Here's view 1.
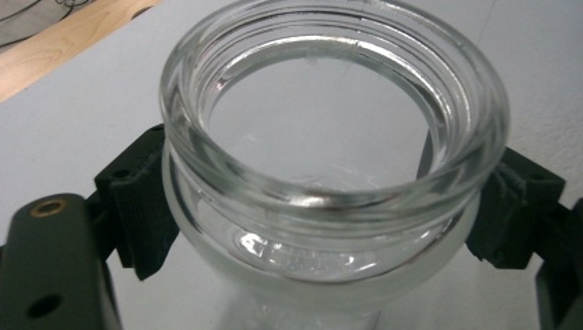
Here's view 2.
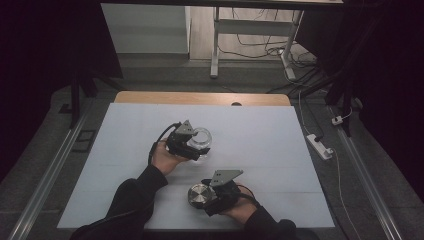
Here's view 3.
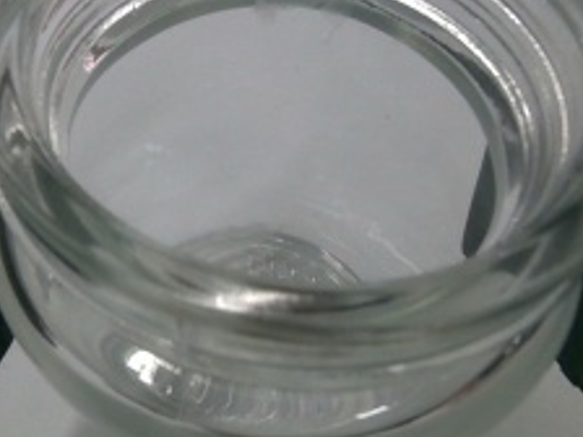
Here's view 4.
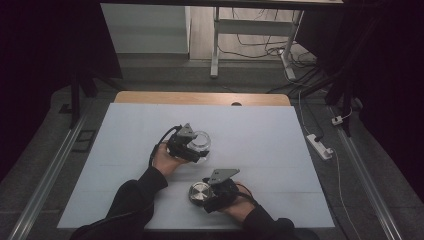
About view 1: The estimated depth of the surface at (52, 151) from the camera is 19.8 cm.
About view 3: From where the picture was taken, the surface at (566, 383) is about 14.7 cm away.
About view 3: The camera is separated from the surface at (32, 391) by 13.0 cm.
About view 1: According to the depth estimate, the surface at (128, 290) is 15.1 cm from the camera.
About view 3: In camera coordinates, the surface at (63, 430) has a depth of 12.6 cm.
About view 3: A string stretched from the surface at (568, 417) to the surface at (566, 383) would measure 0.8 cm.
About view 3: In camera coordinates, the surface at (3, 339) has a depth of 8.2 cm.
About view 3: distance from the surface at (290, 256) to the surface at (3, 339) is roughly 8.5 cm
